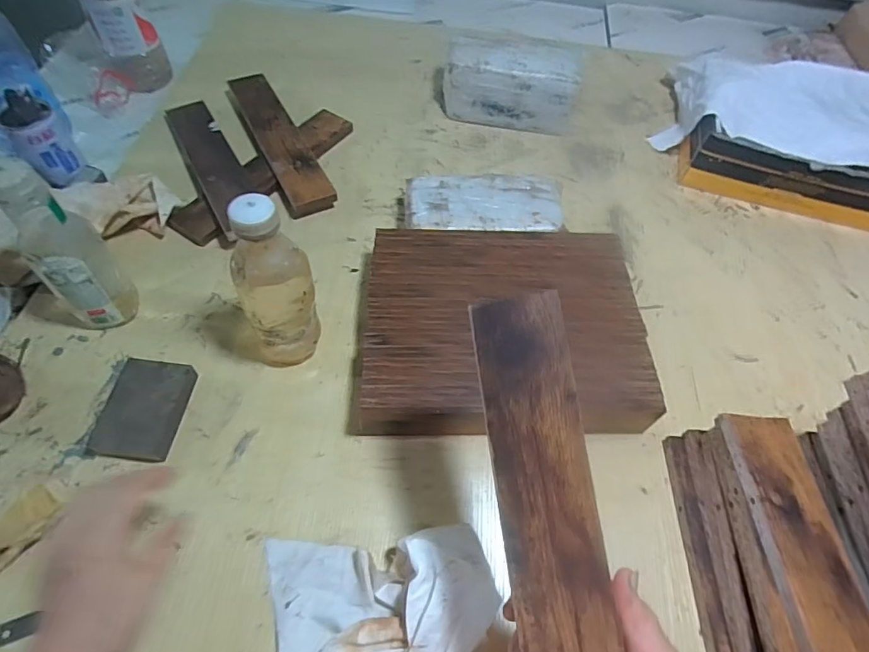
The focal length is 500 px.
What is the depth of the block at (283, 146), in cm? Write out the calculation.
Opposite edges: (245, 76), (318, 212)
Actual span ~ 22.7 cm
Span in the image = sqrt((318 - 245)**2 + (212 - 76)**2) = 154 px
Distance = focal length * actual span / span in the image = 500 * 22.7 / 154 = 73.7 cm
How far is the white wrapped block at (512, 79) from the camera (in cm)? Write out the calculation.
Opposite edges: (443, 69), (579, 89)
Actual span ~ 22.3 cm
Span in the image = sqrt((579 - 443)**2 + (89 - 69)**2) = 137 px
Distance = focal length * actual span / span in the image = 500 * 22.3 / 137 = 81.4 cm
